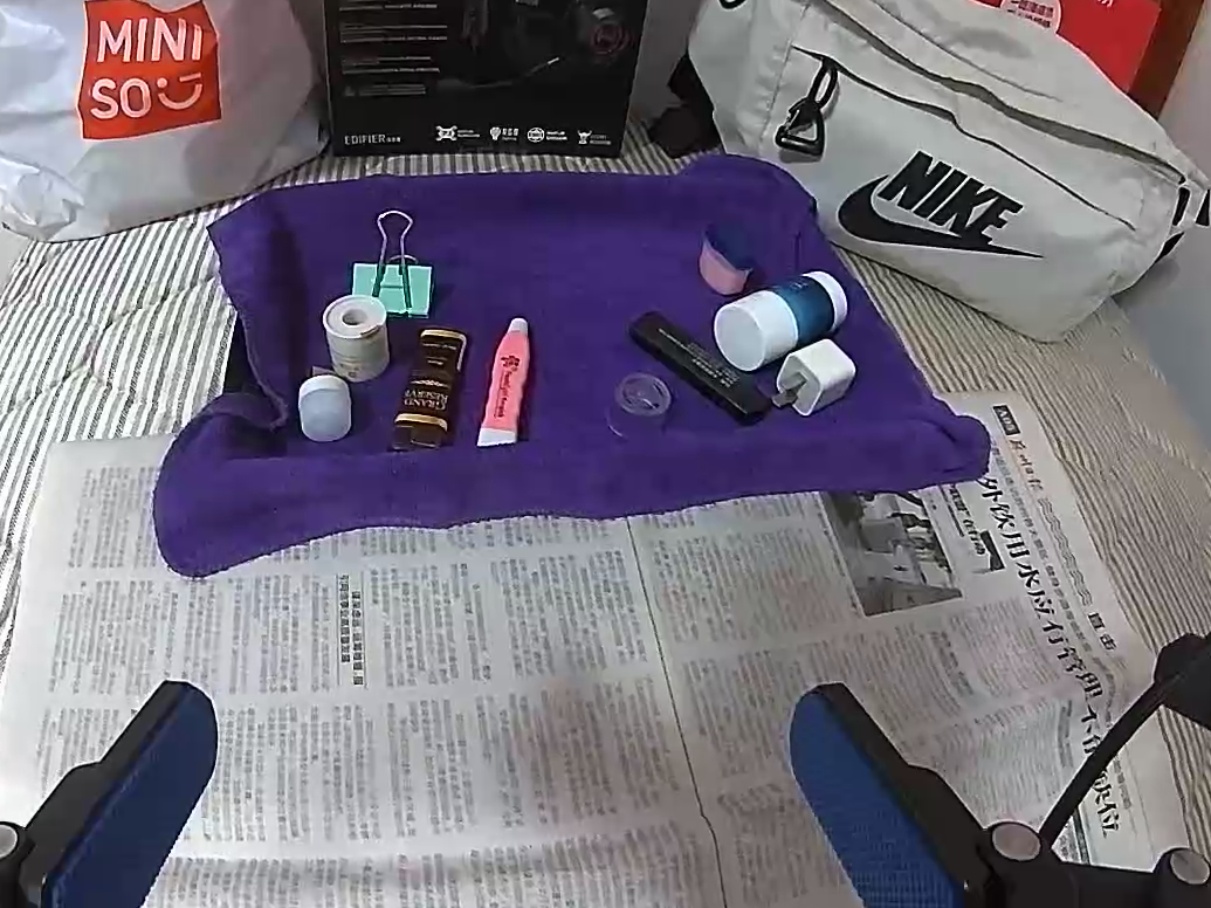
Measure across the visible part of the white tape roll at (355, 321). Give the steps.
Real span ≈ 4.1 cm
Opposite edges: (352, 296), (360, 381)
Span in the image = √((360 - 352)² + (381 - 296)²) = 85 px
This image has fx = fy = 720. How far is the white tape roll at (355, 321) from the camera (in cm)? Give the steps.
Distance = focal length · real span / span in the image = 720 · 4.1 / 85 = 34.7 cm
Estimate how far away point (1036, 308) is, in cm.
39.3
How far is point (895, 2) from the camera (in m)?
0.327
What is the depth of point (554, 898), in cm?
21.0
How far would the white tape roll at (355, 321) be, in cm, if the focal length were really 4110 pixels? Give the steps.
Distance = focal length · real span / span in the image = 4110 · 4.1 / 85 = 198.2 cm
